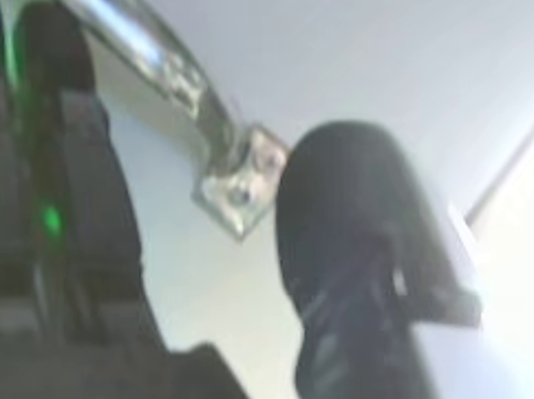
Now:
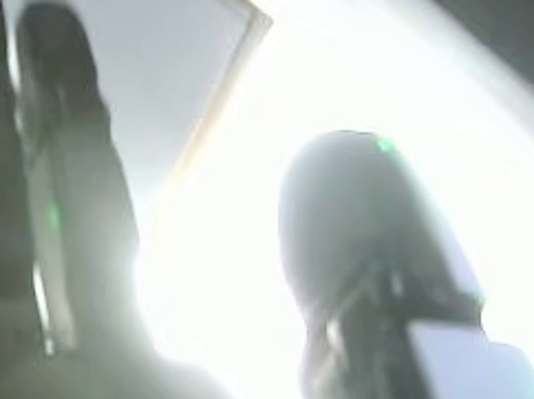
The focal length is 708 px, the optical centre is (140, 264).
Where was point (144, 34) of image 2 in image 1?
out of view
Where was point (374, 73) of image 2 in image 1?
out of view
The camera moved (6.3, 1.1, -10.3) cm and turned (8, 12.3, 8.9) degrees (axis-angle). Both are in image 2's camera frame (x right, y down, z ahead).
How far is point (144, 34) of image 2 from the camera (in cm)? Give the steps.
Same point in image 1: out of view, so can't triangulate
Estimated depth ≈ 36.2 cm
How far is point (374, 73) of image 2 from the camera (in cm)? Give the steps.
Same point in image 1: out of view, so can't triangulate
Estimated depth ≈ 61.8 cm
